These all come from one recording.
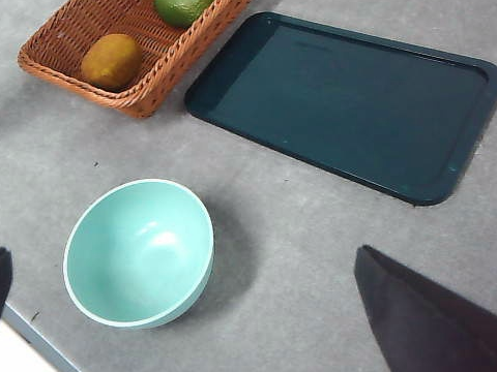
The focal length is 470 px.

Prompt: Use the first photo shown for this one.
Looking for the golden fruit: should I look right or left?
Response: Left

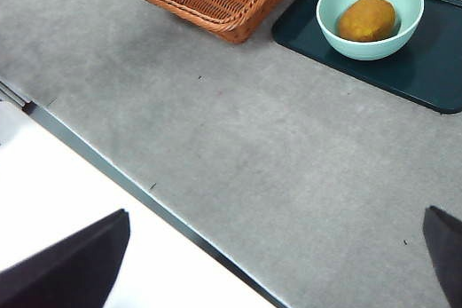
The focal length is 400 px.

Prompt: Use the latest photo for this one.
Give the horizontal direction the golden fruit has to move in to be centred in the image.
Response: Left

